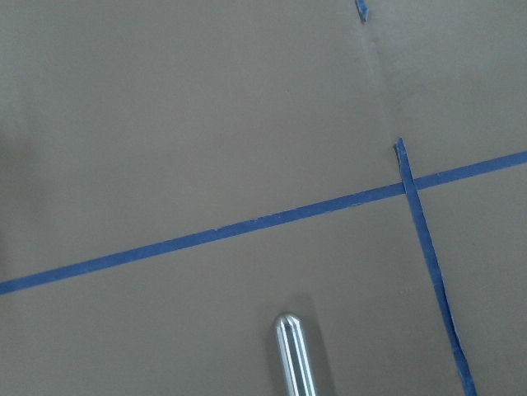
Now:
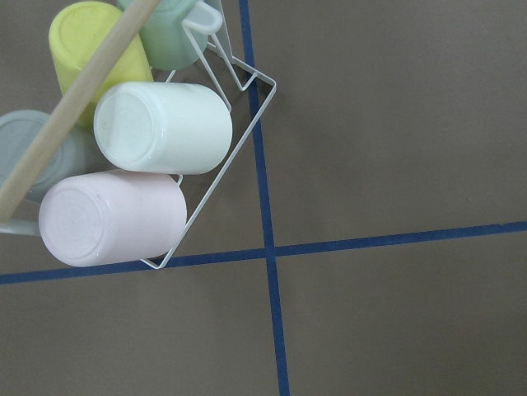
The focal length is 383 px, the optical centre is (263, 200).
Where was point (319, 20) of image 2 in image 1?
out of view
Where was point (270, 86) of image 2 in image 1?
out of view
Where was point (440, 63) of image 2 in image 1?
[116, 23]
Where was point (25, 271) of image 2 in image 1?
out of view
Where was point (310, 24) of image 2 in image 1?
out of view
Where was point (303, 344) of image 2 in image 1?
out of view
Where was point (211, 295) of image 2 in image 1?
out of view
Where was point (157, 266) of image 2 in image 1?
out of view
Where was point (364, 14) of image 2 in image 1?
out of view
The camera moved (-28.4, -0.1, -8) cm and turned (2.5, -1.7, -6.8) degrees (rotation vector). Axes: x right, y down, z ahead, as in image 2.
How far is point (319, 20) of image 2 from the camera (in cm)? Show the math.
In image 1: out of view, so can't triangulate
Depth by eye ≈ 41.9 cm
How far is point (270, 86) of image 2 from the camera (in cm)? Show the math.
In image 1: out of view, so can't triangulate
Depth by eye ≈ 41.1 cm
